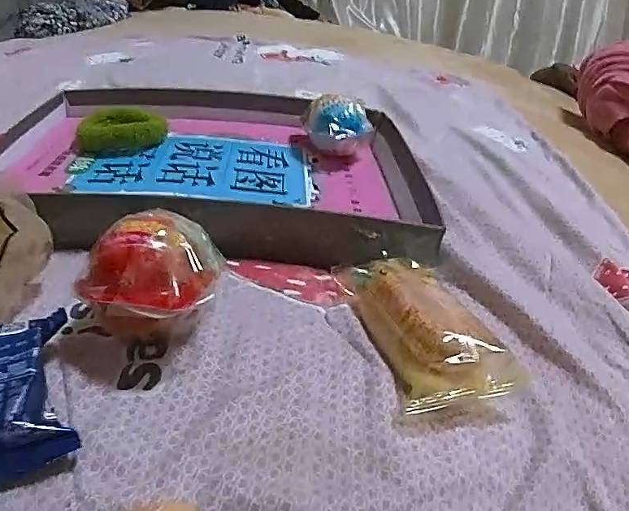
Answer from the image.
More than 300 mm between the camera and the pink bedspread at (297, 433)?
No
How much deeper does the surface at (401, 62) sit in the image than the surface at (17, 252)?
712 mm
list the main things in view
shallow box, green ring, wrapped items, blue packet, bedsheet
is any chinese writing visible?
Yes, there are Chinese characters on a blue background.
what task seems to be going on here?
probably sorting small items into a box
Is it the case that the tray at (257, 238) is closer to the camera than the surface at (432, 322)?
No
